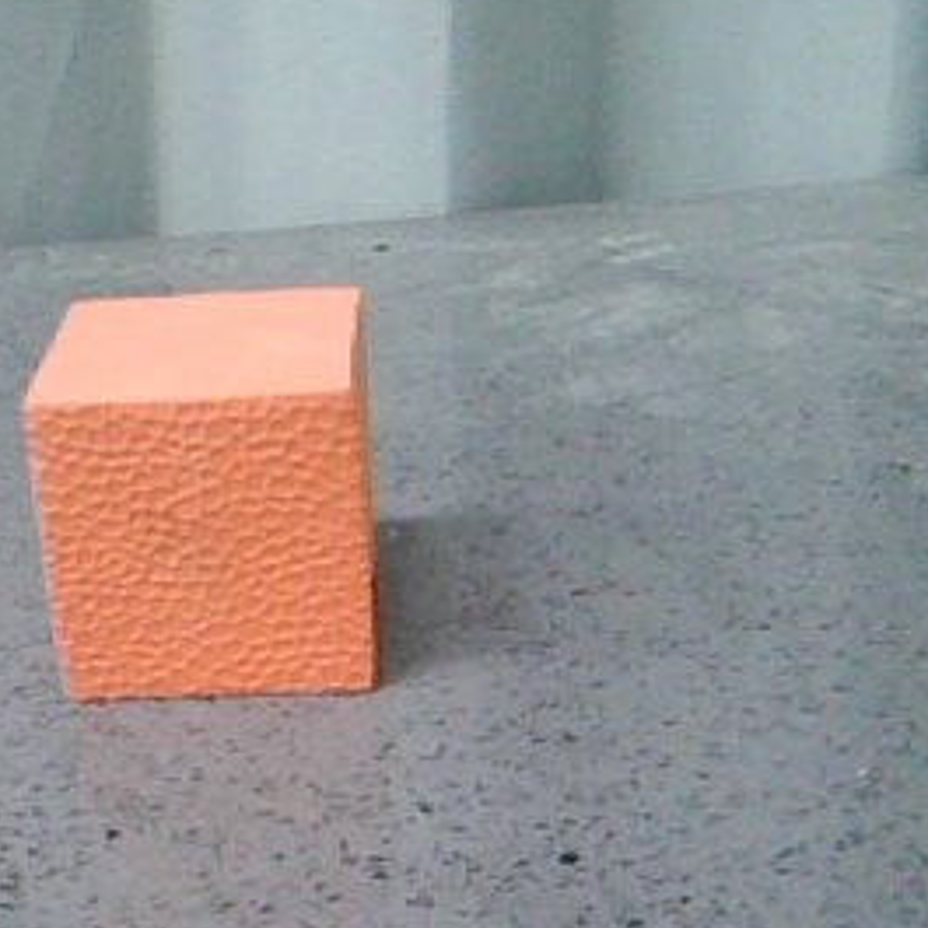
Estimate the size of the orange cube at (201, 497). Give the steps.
Physical size ≈ 8.2 cm
Endpoints: (190, 294), (212, 696)
Size in pixels = √((212 - 190)² + (696 - 294)²) = 403 px
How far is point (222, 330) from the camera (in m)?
0.329
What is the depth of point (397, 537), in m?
0.385
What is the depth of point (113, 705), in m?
0.327
